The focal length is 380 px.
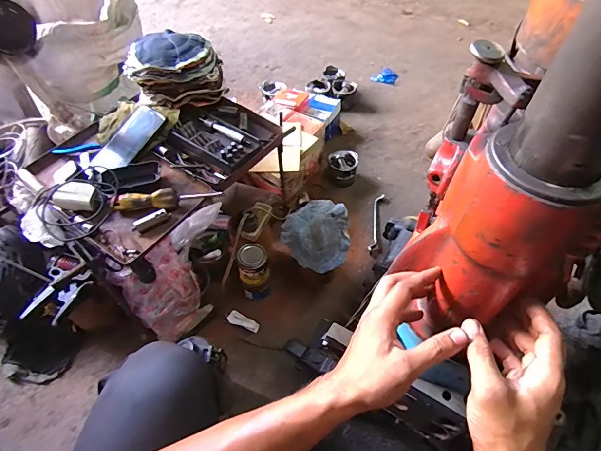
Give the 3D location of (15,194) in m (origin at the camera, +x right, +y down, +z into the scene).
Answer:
(-0.579, -0.064, 0.769)

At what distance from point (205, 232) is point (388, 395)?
0.780 meters

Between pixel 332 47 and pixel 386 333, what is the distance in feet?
5.499

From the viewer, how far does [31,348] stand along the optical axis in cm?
88.6

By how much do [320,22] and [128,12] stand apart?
111.9 centimetres

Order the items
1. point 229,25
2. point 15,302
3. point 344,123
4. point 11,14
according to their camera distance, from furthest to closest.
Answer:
point 229,25 > point 344,123 > point 15,302 > point 11,14

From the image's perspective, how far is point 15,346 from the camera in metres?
0.896

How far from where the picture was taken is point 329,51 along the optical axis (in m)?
1.722

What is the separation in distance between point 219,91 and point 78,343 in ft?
2.201

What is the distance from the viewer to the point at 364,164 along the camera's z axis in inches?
50.17

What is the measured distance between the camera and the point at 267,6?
2070 mm

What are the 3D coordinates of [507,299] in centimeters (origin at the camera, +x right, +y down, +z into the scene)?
(20.9, 7.5, 38.3)

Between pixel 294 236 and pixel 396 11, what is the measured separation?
1.644 metres

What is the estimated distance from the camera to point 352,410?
0.334 metres

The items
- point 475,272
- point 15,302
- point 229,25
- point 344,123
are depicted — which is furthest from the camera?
point 229,25

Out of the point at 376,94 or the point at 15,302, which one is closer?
the point at 15,302

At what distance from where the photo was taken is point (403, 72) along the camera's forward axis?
5.209ft

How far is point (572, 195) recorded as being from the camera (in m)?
0.256

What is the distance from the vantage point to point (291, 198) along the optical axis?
1.194 meters

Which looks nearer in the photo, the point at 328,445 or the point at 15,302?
the point at 328,445

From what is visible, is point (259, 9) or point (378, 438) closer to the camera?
point (378, 438)

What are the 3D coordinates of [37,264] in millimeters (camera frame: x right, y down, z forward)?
(-603, 89, 868)

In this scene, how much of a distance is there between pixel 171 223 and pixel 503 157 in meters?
0.547
